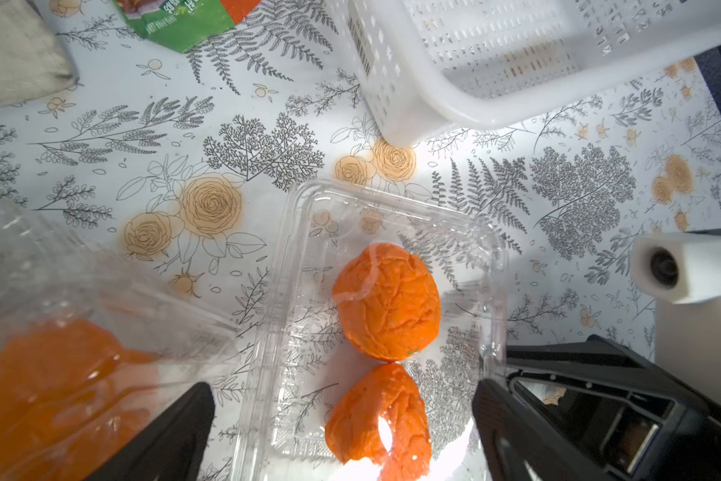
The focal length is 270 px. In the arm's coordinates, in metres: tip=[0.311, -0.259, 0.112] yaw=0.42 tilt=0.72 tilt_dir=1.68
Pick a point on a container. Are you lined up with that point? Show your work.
Container: pixel (308, 363)
Going straight down, the gripper lands at: (305, 348)
Offset right in the picture ≈ 0.003 m
Offset up in the picture ≈ -0.009 m
Picture right, in the arm's axes = (cos(yaw), sin(yaw)) = (cos(0.42), sin(0.42)) = (0.913, 0.408)
Picture up, in the arm's axes = (-sin(yaw), cos(yaw)) = (-0.408, 0.913)
Move = offset right × picture right + offset up × picture up = 0.003 × (0.913, 0.408) + (-0.009) × (-0.408, 0.913) = (0.006, -0.007) m
New position = tip + move = (0.311, -0.259) + (0.006, -0.007) = (0.317, -0.266) m
Distance to move = √(0.006² + (-0.007)²) = 0.009 m
Lined up (within 0.02 m)? 0.009 < 0.02, so yes
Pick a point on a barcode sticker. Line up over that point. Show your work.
Barcode sticker: pixel (353, 22)
Going straight down, the gripper lands at: (305, 348)
Offset right in the picture ≈ 0.019 m
Offset up in the picture ≈ 0.195 m
Picture right, in the arm's axes = (cos(yaw), sin(yaw)) = (cos(0.42), sin(0.42)) = (0.913, 0.408)
Picture up, in the arm's axes = (-sin(yaw), cos(yaw)) = (-0.408, 0.913)
Move = offset right × picture right + offset up × picture up = 0.019 × (0.913, 0.408) + 0.195 × (-0.408, 0.913) = (-0.062, 0.186) m
New position = tip + move = (0.311, -0.259) + (-0.062, 0.186) = (0.249, -0.073) m
Distance to move = √((-0.062)² + 0.186²) = 0.196 m
Lined up to begin with (within 0.02 m)? 0.196 ≥ 0.02, so no
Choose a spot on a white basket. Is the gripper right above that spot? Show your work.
White basket: pixel (476, 64)
Going straight down, the gripper lands at: (305, 348)
Offset right in the picture ≈ 0.158 m
Offset up in the picture ≈ 0.238 m
Picture right, in the arm's axes = (cos(yaw), sin(yaw)) = (cos(0.42), sin(0.42)) = (0.913, 0.408)
Picture up, in the arm's axes = (-sin(yaw), cos(yaw)) = (-0.408, 0.913)
Move = offset right × picture right + offset up × picture up = 0.158 × (0.913, 0.408) + 0.238 × (-0.408, 0.913) = (0.047, 0.282) m
New position = tip + move = (0.311, -0.259) + (0.047, 0.282) = (0.358, 0.023) m
Distance to move = √(0.047² + 0.282²) = 0.286 m
Lined up (within 0.02 m)? 0.286 ≥ 0.02, so no
